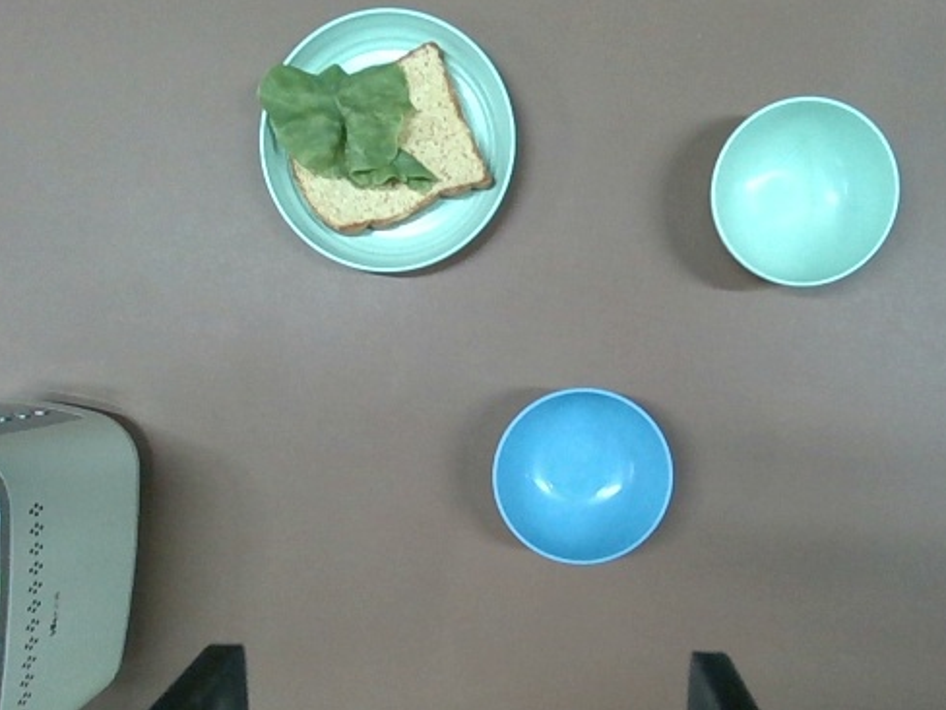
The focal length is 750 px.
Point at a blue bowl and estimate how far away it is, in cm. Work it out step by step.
Pixel: (584, 462)
Endpoints: (493, 476), (671, 476)
Span in pixels = 671 − 493 = 178 px
True span ≈ 13.9 cm
Distance from the camera = focal length × true span ÷ span in pixels = 750 × 13.9 ÷ 178 = 58.6 cm
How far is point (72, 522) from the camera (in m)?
0.53
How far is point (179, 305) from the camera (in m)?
0.62
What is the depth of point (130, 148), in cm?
61.3
